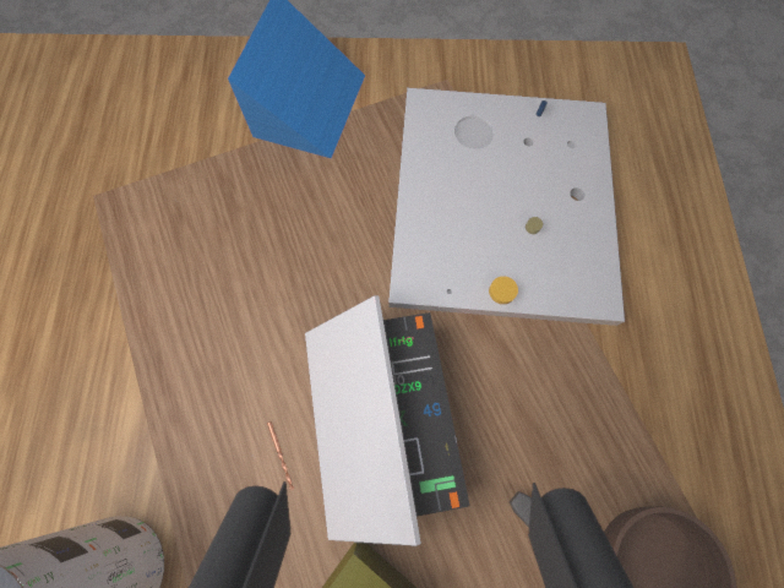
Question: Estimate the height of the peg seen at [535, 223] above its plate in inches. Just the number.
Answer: 0.3

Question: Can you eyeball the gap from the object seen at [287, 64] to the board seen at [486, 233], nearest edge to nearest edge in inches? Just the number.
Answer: 1.7

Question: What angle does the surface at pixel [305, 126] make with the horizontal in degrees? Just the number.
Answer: 42

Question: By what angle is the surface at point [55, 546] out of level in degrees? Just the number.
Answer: 90

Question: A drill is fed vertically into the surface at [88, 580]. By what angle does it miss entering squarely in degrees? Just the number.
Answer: 90

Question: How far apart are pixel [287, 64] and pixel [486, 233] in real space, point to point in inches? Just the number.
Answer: 8.4

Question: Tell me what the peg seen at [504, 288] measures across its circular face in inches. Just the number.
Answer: 0.8

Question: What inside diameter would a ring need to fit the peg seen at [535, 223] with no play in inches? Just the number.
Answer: 0.5

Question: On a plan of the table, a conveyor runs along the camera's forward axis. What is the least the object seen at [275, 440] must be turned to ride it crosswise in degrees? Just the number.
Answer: 66

